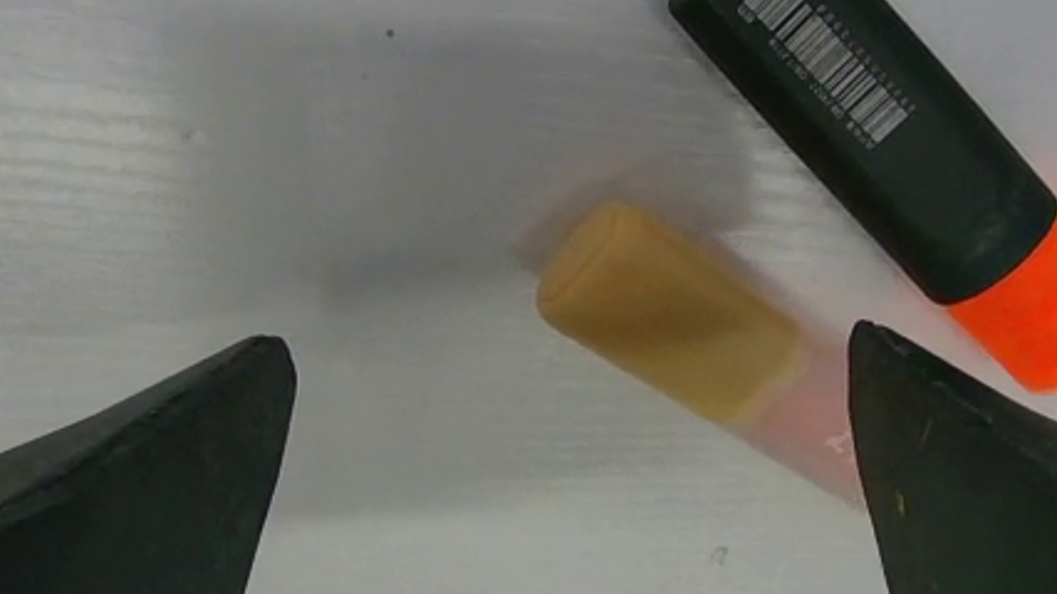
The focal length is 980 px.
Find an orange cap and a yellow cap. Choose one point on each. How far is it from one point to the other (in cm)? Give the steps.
Orange cap: at (1055, 315), depth ~ 17.2 cm
Yellow cap: at (632, 290), depth ~ 15.3 cm
Difference across the image ~ 7.6 cm
Depth difference = 17.2 - 15.3 = 1.9 cm
Straight-line distance = sqrt(difference across the image**2 + depth difference**2) = sqrt(7.6**2 + 1.9**2) = 7.8 cm
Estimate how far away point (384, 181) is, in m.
0.15
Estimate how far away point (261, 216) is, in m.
0.15
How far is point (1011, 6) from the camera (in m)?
0.16
